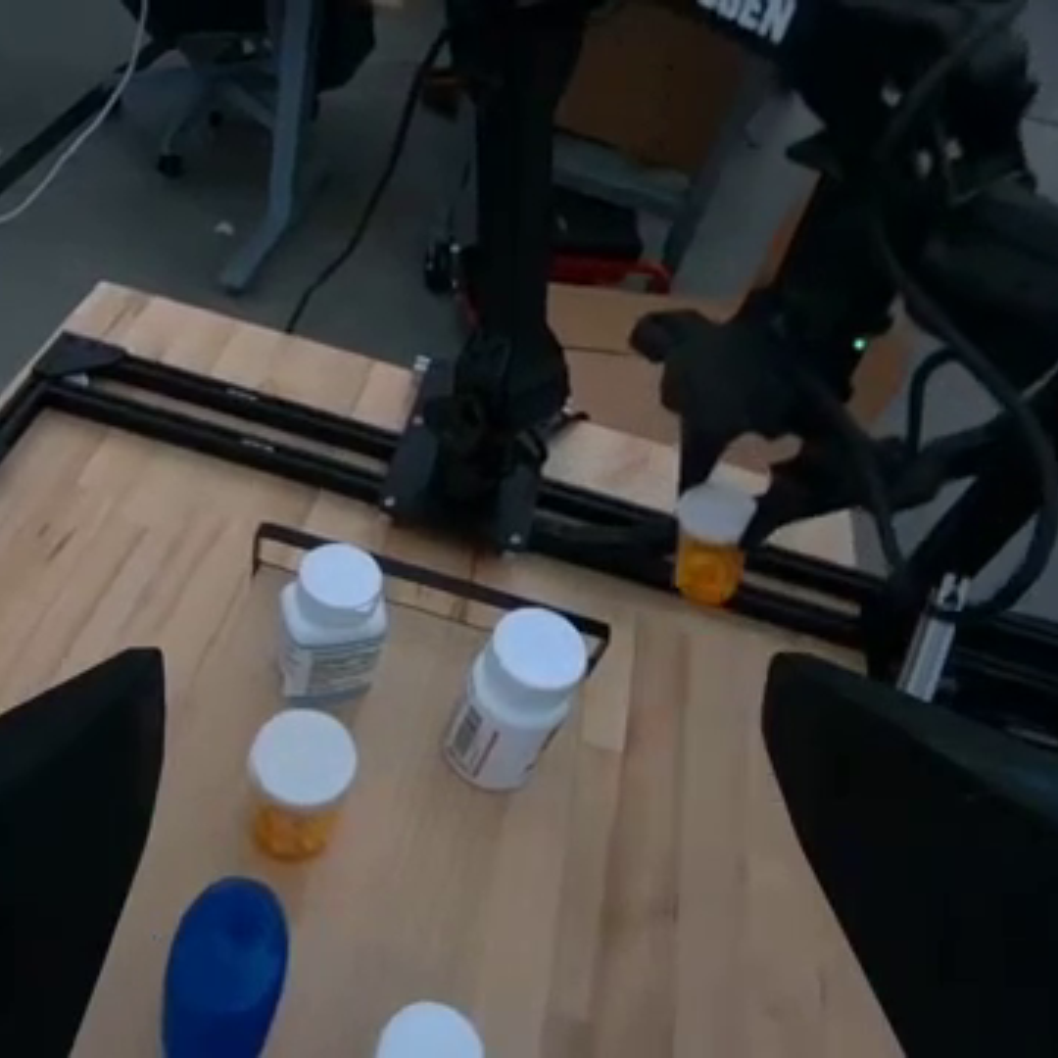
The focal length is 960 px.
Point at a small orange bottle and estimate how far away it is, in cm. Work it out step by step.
Location: (715, 509)
Edge pixels: (697, 600), (720, 484)
Size in pixels = √((720 - 697)² + (600 - 484)²) = 118 px
Physical size ≈ 7.6 cm
Depth = focal length · physical size / size in pixels = 960 · 7.6 / 118 = 61.8 cm
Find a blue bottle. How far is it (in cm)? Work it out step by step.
Location: (224, 980)
Edge pixels: (168, 968), (286, 968)
Size in pixels = 286 - 168 = 118 px
Physical size ≈ 3.9 cm
Depth = focal length · physical size / size in pixels = 960 · 3.9 / 118 = 31.7 cm
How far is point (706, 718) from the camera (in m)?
0.715
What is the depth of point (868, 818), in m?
0.089
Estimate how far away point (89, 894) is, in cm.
8.5
